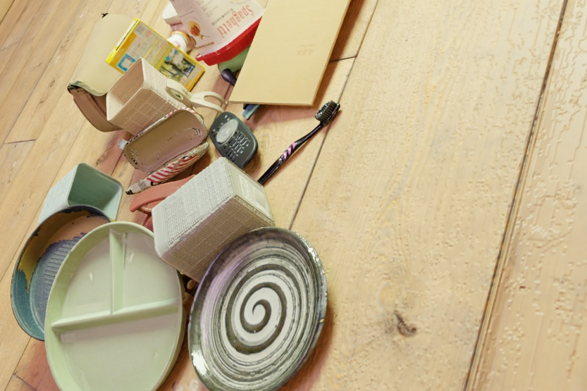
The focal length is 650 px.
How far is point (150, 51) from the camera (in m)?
1.03
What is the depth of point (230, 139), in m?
0.85
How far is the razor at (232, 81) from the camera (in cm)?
92.2
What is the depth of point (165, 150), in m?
0.91
